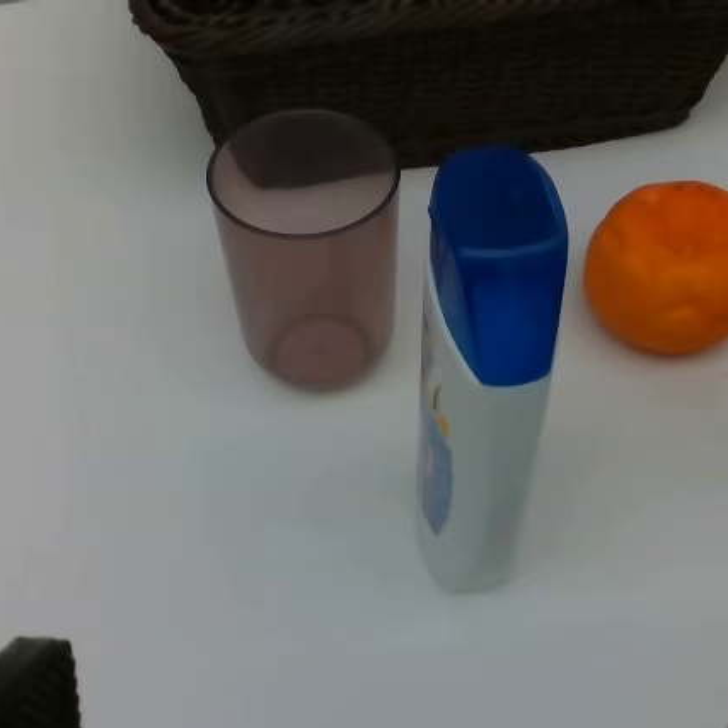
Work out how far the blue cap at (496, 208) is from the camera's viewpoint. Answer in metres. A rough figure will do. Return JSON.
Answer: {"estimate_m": 0.26}
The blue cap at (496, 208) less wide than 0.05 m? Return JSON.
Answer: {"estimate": true}
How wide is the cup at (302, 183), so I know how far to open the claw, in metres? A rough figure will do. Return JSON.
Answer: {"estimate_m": 0.06}
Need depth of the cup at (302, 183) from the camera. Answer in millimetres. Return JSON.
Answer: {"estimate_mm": 409}
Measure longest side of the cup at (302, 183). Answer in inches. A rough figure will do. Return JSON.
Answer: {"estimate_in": 4}
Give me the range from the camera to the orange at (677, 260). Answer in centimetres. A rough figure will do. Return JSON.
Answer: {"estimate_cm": 41}
